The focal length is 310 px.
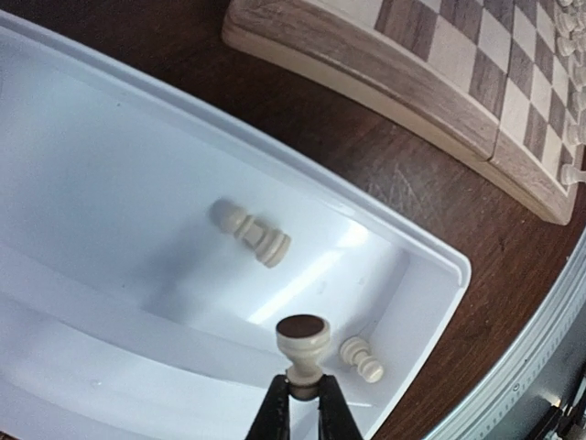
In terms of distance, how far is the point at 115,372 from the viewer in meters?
0.120

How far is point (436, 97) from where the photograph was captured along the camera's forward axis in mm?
121

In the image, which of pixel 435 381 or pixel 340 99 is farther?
pixel 435 381

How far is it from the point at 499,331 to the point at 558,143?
16.4 cm

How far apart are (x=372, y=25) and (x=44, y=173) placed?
0.482 ft

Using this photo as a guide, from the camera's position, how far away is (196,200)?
0.390ft

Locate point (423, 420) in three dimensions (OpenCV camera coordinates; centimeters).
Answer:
(10.5, 16.3, 21.5)

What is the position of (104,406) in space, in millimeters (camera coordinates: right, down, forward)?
(-103, 93, 121)

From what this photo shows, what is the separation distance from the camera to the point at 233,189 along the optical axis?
123mm

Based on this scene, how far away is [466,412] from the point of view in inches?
9.45

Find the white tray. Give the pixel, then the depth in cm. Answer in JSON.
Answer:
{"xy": [111, 183], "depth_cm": 10.6}

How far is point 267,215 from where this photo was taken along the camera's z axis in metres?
0.130

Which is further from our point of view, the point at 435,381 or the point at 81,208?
the point at 435,381

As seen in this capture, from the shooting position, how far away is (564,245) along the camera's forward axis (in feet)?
0.801

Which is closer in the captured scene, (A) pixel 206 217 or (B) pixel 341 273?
(A) pixel 206 217

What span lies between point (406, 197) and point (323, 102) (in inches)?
2.62

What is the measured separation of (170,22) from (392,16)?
0.094 meters

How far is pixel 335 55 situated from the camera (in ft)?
0.339
